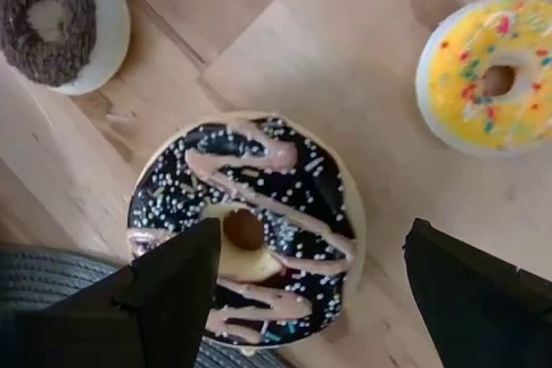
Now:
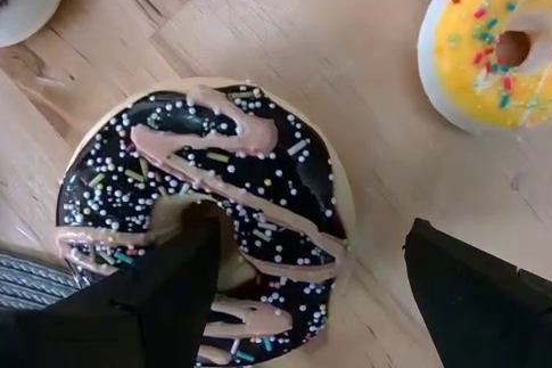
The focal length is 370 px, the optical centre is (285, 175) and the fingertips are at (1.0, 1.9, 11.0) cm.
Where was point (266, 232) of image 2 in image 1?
[289, 233]
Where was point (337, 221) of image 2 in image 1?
[347, 224]
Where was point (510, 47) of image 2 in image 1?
[497, 78]
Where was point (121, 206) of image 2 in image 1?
[176, 212]
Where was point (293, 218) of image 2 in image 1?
[311, 221]
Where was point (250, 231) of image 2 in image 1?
[277, 233]
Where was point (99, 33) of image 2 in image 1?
[155, 79]
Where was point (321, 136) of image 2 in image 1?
[333, 155]
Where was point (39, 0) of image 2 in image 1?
[110, 58]
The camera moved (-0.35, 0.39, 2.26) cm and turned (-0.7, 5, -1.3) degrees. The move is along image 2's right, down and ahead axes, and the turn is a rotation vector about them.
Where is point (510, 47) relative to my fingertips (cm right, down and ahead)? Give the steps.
In image 1: (497, 78)
Lens distortion: small
Without the rotation = (497, 78) rotated by (0.7, -5, 1.3) degrees = (459, 82)
Parallax in x = 459 - 510 = -51 px
Pixels from centre = 459 - 285 = 174 px
Depth = (focal length × move right - pixels from centre × move ahead) / parallax = (370 × (-0.35) - 174 × 2.26) / (-51) = (-129.5 - 393.24) / (-51) = -522.74 / (-51) = 10.2 cm
Right of the camera = (x - centre x) × depth / focal length = (510 - 285) × 10.2 / 370 = 6.2 cm
Down from the camera = (y - centre y) × depth / focal length = (47 - 175) × 10.2 / 370 = -3.5 cm
From the fingertips = (right, down, depth) - fingertips = (6.2, -3.5, 10.2) - (1.0, 1.9, 11.0) = (5.2, -5.4, -0.8) cm
Would closing now pinch that exact spot? no
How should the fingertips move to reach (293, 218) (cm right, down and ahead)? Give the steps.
In image 1: (311, 221)
Lens distortion: small, but the shift is too small to rely on once the turn is undone
Depth by eye ≈ 8.9 cm
Right of the camera = (x - centre x) × depth / focal length = (293 - 285) × 8.9 / 370 = 0.2 cm
Down from the camera = (y - centre y) × depth / focal length = (218 - 175) × 8.9 / 370 = 1.0 cm
From the fingertips = (right, down, depth) - fingertips = (0.2, 1.0, 8.9) - (1.0, 1.9, 11.0) = (-0.8, -0.9, -2.1) cm
Would closing now pinch that exact spot? maybe
